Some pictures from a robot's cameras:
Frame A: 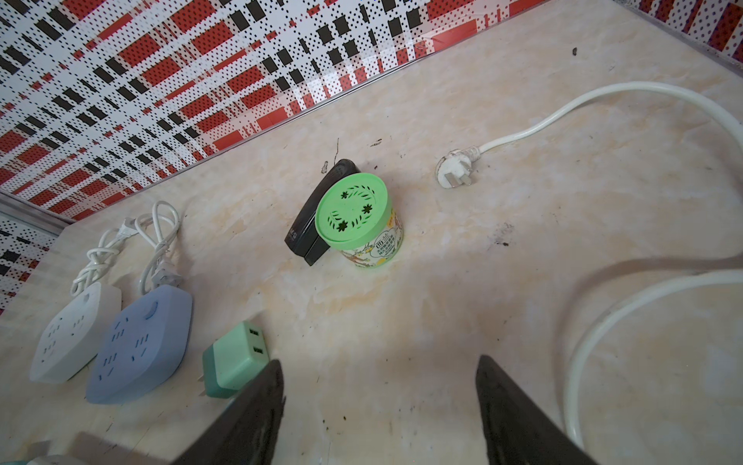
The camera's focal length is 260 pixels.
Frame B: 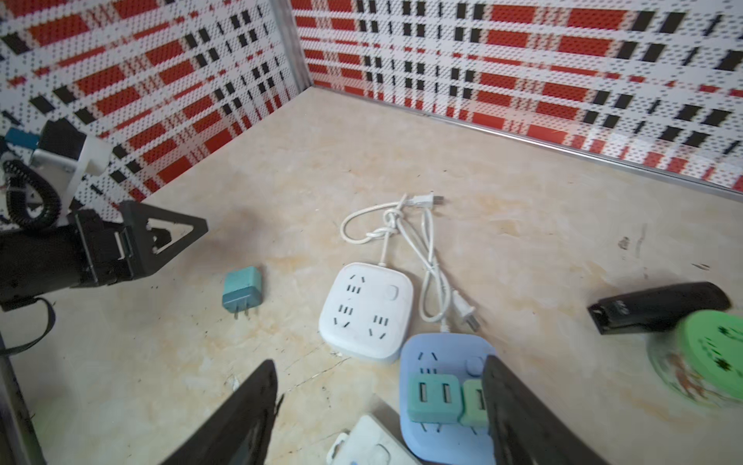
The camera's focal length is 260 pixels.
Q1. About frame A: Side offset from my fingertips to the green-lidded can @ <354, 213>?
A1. 0.015 meters left

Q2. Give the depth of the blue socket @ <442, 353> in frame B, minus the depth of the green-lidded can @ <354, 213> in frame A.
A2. 0.046 meters

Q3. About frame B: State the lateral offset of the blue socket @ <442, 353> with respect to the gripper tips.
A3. 0.069 meters right

